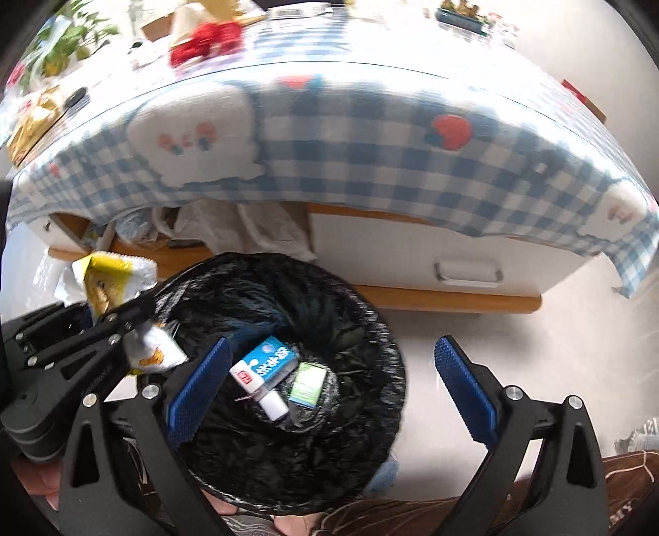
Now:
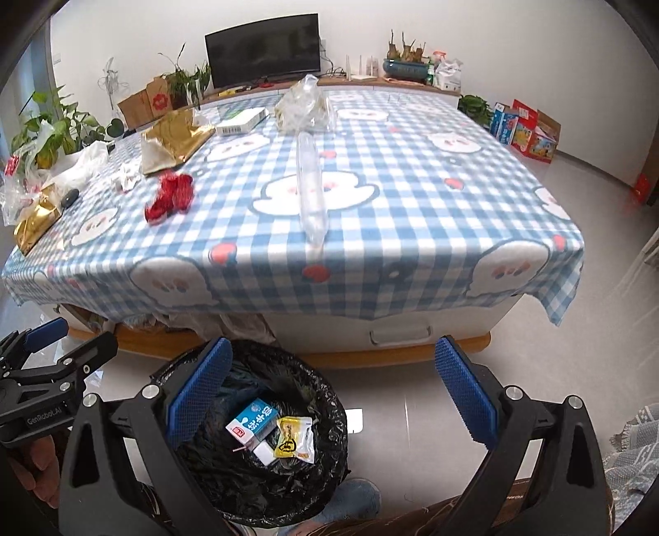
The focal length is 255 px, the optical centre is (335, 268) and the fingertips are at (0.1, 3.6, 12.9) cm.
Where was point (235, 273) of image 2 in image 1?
[315, 107]
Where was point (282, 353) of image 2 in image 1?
[327, 275]
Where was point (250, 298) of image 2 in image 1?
[324, 163]
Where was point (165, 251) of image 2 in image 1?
[195, 81]
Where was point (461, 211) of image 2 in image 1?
[584, 132]
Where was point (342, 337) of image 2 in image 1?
[400, 267]
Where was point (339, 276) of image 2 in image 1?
[479, 146]
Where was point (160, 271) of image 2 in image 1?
[176, 111]
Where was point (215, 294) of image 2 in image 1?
[263, 151]
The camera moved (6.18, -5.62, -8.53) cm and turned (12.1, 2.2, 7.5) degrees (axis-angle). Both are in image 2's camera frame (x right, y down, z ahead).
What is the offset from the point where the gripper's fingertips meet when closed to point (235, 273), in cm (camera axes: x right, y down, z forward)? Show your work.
Match in image 1: (315, 107)
Lens distortion: too large to triangulate
Estimated depth ~ 20.2 cm
Right of the camera ~ -8.5 cm
Down from the camera ~ 0.4 cm
From the fingertips = (right, down, depth) - fingertips = (-8.5, 0.4, 20.2) - (0.1, 3.6, 12.9) = (-8.6, -3.2, 7.3) cm
Is that point where the fingertips would close? no
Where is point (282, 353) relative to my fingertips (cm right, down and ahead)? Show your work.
Match in image 1: (327, 275)
Lens distortion: too large to triangulate
Estimated depth ~ 34.4 cm
Right of the camera ~ -7.7 cm
Down from the camera ~ 12.1 cm
From the fingertips = (right, down, depth) - fingertips = (-7.7, 12.1, 34.4) - (0.1, 3.6, 12.9) = (-7.8, 8.5, 21.5) cm
Is that point where the fingertips would close? no
